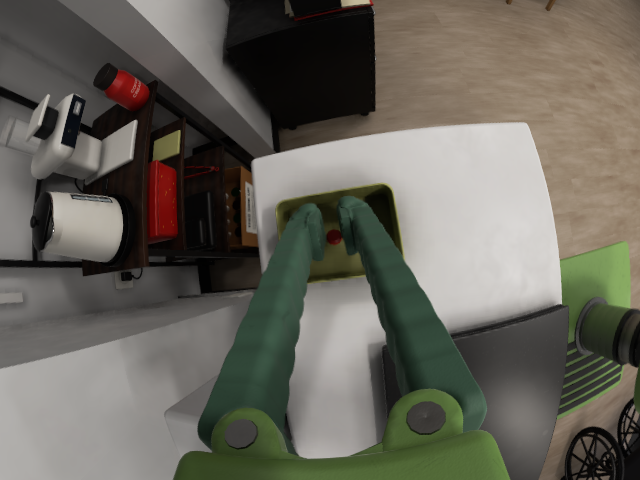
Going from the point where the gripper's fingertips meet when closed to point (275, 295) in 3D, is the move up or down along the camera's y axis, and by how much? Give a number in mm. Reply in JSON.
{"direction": "down", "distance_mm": 39}

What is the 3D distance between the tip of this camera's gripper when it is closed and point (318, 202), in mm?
44

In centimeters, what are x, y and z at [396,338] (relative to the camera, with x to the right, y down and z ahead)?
(2.6, 3.3, 8.3)

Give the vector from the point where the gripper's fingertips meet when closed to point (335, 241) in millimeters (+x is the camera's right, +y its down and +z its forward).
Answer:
(4, 15, 4)

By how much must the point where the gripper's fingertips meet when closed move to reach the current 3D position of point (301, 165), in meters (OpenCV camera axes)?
(-0.030, -0.068, 0.054)

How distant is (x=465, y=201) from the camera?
0.25 metres

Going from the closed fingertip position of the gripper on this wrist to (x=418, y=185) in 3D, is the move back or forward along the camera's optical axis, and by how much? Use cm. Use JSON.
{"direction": "forward", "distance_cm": 2.9}

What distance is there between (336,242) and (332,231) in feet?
0.04

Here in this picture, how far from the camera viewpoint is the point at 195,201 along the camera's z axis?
0.92 meters

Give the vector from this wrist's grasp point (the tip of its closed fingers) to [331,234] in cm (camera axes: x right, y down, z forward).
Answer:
(0.1, 0.9, 0.7)

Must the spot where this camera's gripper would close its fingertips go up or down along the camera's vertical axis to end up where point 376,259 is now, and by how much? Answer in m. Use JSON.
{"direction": "down", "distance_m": 0.024}

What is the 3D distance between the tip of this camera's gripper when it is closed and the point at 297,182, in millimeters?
80

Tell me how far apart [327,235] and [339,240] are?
0.039 feet

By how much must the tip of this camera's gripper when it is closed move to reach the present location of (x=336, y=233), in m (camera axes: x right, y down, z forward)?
(0.005, 0.008, 0.007)

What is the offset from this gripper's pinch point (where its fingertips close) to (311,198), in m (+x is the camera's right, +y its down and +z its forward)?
(-0.018, -0.025, 0.015)

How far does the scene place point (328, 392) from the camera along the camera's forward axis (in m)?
0.26

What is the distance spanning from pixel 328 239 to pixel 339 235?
0.034 ft

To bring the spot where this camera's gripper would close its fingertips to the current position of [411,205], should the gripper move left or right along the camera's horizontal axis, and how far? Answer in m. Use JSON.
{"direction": "right", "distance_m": 0.084}

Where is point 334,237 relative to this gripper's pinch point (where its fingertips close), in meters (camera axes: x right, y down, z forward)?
(0.003, 0.012, 0.005)

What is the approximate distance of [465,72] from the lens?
1.14 meters
